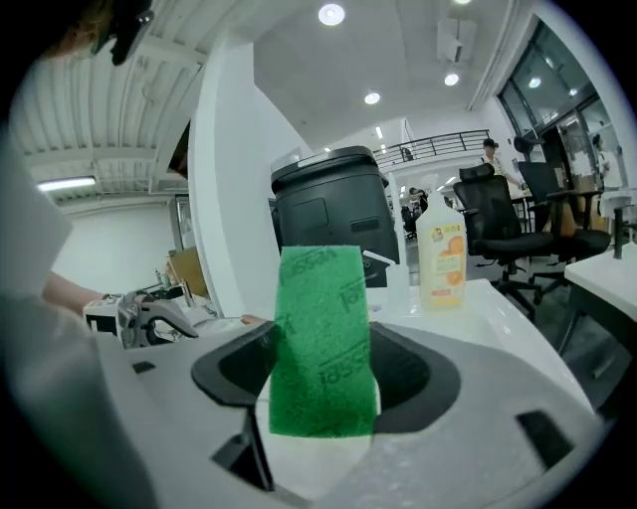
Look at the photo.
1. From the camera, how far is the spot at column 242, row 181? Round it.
Roughly 0.53 m.
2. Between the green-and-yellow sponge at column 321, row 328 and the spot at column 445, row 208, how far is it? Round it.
Roughly 0.33 m.
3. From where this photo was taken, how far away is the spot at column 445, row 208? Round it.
Roughly 0.25 m.
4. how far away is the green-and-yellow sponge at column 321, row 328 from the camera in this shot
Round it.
Roughly 0.09 m.
